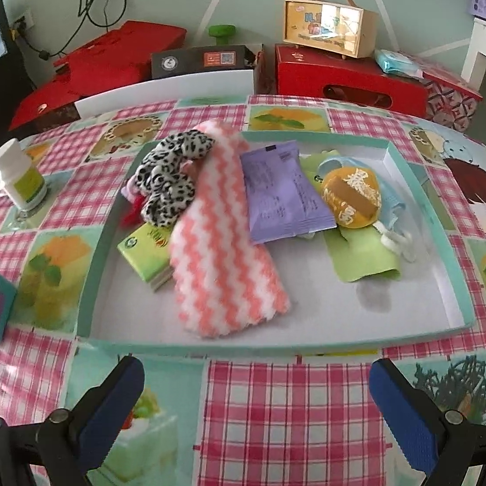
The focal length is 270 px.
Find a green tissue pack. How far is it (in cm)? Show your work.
Position in the image: (145, 251)
Edges: (133, 270), (169, 241)
Apparent span = √((169 − 133)² + (270 − 241)²) = 46 px
Physical span ≈ 3.4 cm
Distance = focal length × physical span / apparent span = 270 × 3.4 / 46 = 20.0 cm
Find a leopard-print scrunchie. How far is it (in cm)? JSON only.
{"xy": [165, 180], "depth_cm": 17.0}
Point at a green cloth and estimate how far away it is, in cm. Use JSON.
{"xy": [363, 255], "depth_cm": 20.0}
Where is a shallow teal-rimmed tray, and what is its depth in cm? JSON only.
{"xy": [98, 251], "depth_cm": 19.4}
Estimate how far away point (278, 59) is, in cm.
40.9
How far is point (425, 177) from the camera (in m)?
0.27
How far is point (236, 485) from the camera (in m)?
0.13
